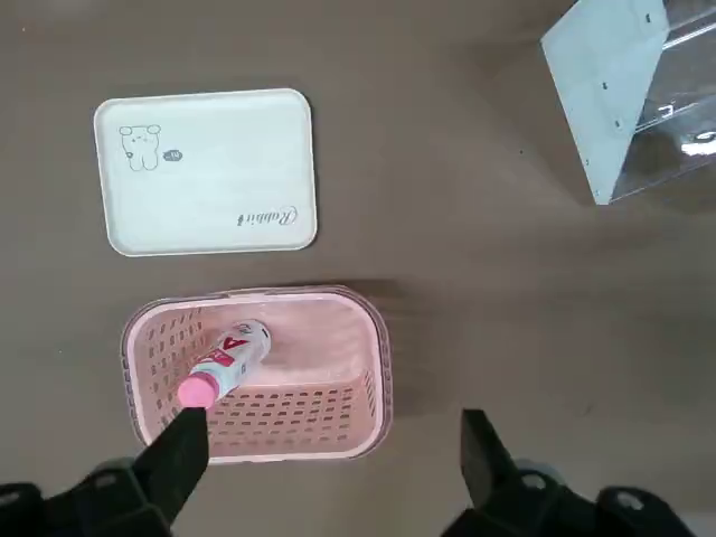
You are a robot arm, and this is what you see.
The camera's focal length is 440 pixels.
[INFO] lateral gap from the jaws to the bottle: 5.8 inches left.
[INFO] remaining stroke from fingertips to the bottle: 14.9 inches.
